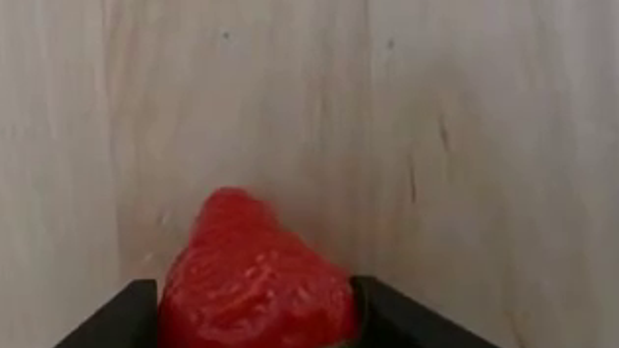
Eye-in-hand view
how far apart the point at (2, 282) and the point at (447, 146)
(Unit: centimetres)
8.3

What is the distance between the camera and the point at (614, 99)? (Unit: centimetres)
10.1

What distance separates the point at (447, 146) from the camera? (Unit: centimetres)
10.4

Estimate the camera's range to the point at (281, 191). (Unit: centimetres)
10.7

is the point at (281, 234) further away than 20 centimeters from cam
No

Tell me how far into the scene the point at (2, 282) sits, measured from the camera. (Unit: centimetres)
11.3

